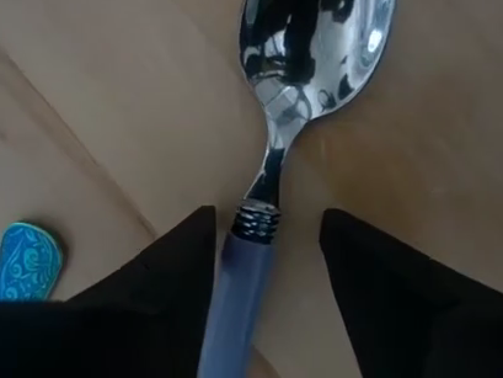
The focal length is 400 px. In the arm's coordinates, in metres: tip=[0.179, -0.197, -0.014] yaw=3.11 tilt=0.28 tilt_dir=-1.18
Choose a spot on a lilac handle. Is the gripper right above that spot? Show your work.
Lilac handle: pixel (237, 303)
Where the gripper would land: (277, 229)
Offset right in the picture ≈ -0.010 m
Offset up in the picture ≈ -0.019 m
Picture right, in the arm's axes = (cos(yaw), sin(yaw)) = (cos(3.11), sin(3.11)) = (-1.000, 0.032)
Picture up, in the arm's axes = (-sin(yaw), cos(yaw)) = (-0.032, -1.000)
Move = offset right · picture right + offset up · picture up = -0.010 · (-1.000, 0.032) + (-0.019) · (-0.032, -1.000) = (0.011, 0.019) m
New position = tip + move = (0.179, -0.197) + (0.011, 0.019) = (0.190, -0.178) m
Distance to move = √(0.011² + 0.019²) = 0.022 m
Lined up (within 0.02 m)? 0.022 ≥ 0.02, so no
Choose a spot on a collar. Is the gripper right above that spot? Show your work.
Collar: pixel (257, 222)
Where the gripper would land: (277, 229)
Offset right in the picture ≈ -0.005 m
Offset up in the picture ≈ 0.004 m
Picture right, in the arm's axes = (cos(yaw), sin(yaw)) = (cos(3.11), sin(3.11)) = (-1.000, 0.032)
Picture up, in the arm's axes = (-sin(yaw), cos(yaw)) = (-0.032, -1.000)
Move = offset right · picture right + offset up · picture up = -0.005 · (-1.000, 0.032) + 0.004 · (-0.032, -1.000) = (0.005, -0.004) m
New position = tip + move = (0.179, -0.197) + (0.005, -0.004) = (0.184, -0.201) m
Distance to move = √(0.005² + (-0.004)²) = 0.006 m
Lined up (within 0.02 m)? 0.006 < 0.02, so yes
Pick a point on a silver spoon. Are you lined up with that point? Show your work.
Silver spoon: pixel (319, 20)
Where the gripper would land: (277, 229)
Offset right in the picture ≈ 0.009 m
Offset up in the picture ≈ 0.053 m
Picture right, in the arm's axes = (cos(yaw), sin(yaw)) = (cos(3.11), sin(3.11)) = (-1.000, 0.032)
Picture up, in the arm's axes = (-sin(yaw), cos(yaw)) = (-0.032, -1.000)
Move = offset right · picture right + offset up · picture up = 0.009 · (-1.000, 0.032) + 0.053 · (-0.032, -1.000) = (-0.011, -0.053) m
New position = tip + move = (0.179, -0.197) + (-0.011, -0.053) = (0.168, -0.250) m
Distance to move = √((-0.011)² + (-0.053)²) = 0.054 m
Lined up (within 0.02 m)? 0.054 ≥ 0.02, so no
